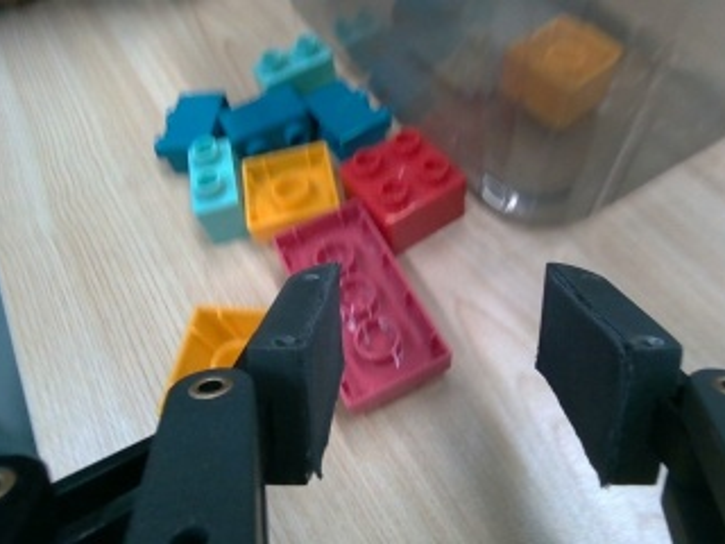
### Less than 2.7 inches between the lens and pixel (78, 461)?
No

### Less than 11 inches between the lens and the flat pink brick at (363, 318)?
Yes

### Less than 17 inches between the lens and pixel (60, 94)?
Yes

